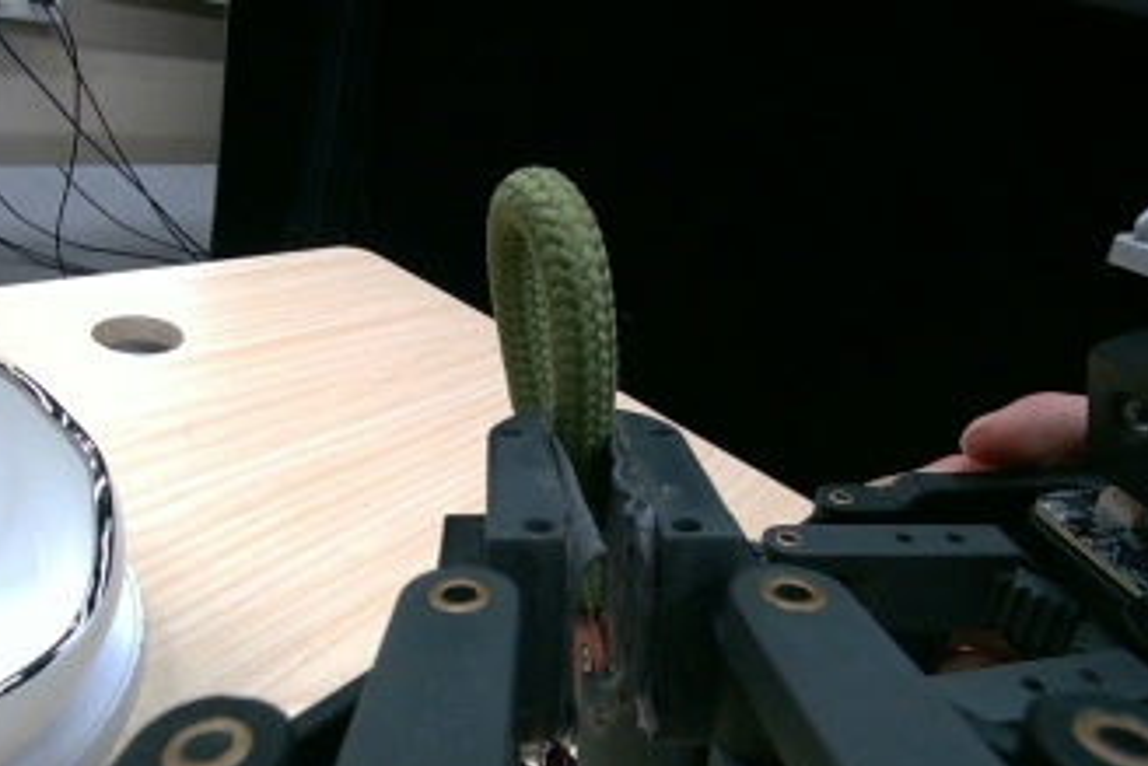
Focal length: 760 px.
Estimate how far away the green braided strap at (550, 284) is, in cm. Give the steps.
True size ≈ 4.1 cm
Opposite edges: (534, 171), (578, 475)
Apparent size = √((578 - 534)² + (475 - 171)²) = 307 px
Depth = focal length · true size / apparent size = 760 · 4.1 / 307 = 10.1 cm
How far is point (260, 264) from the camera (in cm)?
59.4
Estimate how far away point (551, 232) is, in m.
0.093
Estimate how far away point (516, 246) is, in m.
0.109
